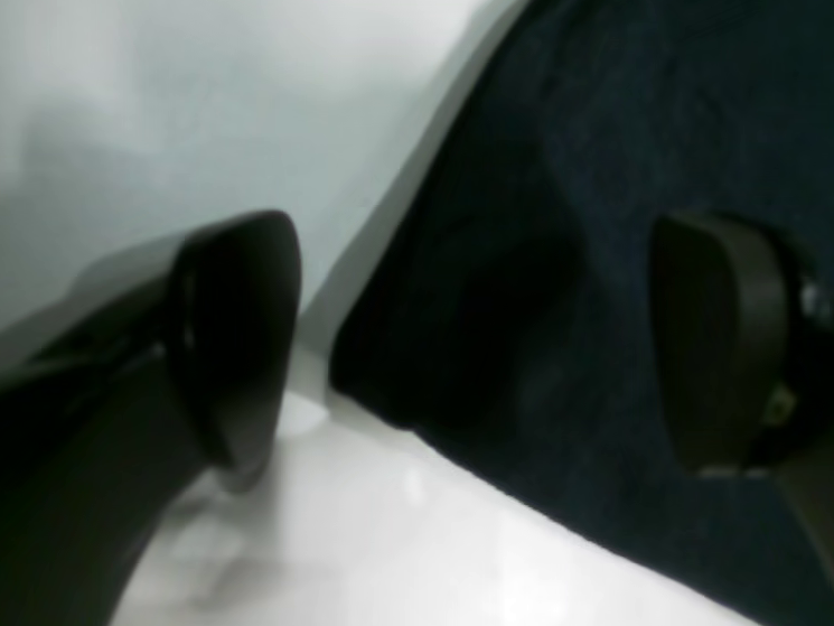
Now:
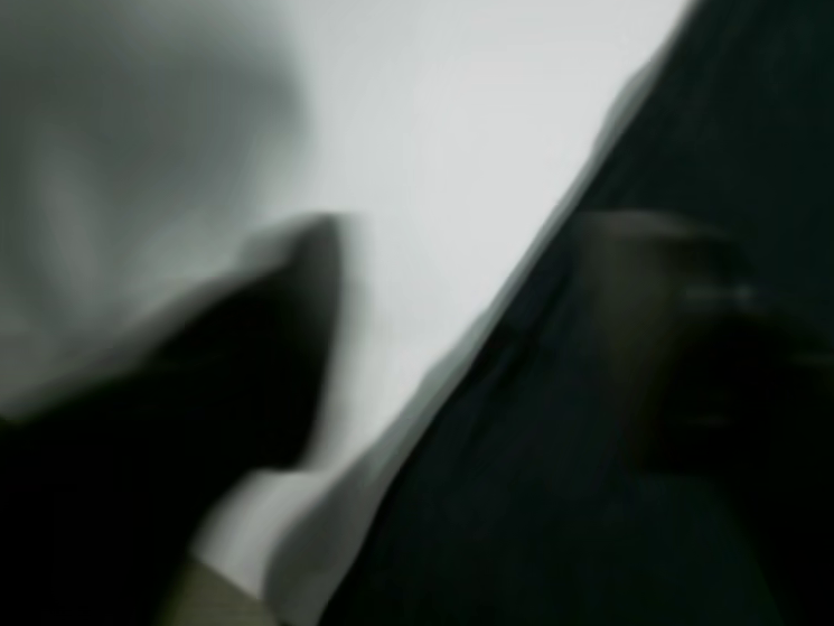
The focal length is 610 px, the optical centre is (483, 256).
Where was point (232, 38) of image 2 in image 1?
out of view
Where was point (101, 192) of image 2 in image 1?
out of view
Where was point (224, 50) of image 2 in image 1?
out of view
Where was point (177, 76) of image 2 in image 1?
out of view
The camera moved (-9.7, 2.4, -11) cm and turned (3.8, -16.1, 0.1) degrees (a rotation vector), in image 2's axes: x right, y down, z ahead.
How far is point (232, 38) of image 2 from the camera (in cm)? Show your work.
Same point in image 1: out of view, so can't triangulate
Estimated depth: about 22.4 cm
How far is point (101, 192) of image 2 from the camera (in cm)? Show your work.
Same point in image 1: out of view, so can't triangulate
Estimated depth: about 21.1 cm
